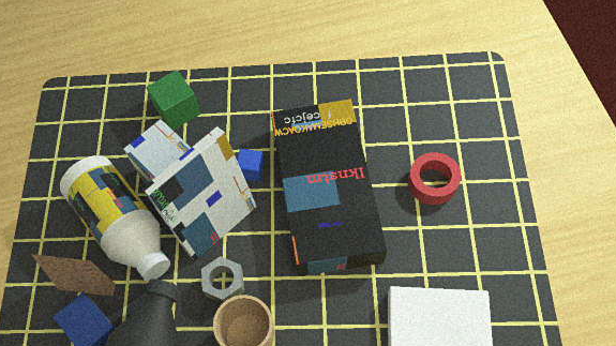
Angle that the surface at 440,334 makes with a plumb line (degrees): 90
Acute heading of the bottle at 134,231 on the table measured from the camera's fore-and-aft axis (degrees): 39
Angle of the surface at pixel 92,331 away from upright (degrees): 90
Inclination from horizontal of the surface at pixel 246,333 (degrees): 0
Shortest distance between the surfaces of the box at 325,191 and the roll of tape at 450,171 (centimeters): 4.3
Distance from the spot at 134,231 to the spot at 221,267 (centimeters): 9.1
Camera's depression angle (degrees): 61
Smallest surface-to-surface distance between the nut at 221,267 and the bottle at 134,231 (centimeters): 3.1
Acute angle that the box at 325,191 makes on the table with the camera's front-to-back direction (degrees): 8
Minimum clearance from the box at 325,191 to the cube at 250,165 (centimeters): 1.5
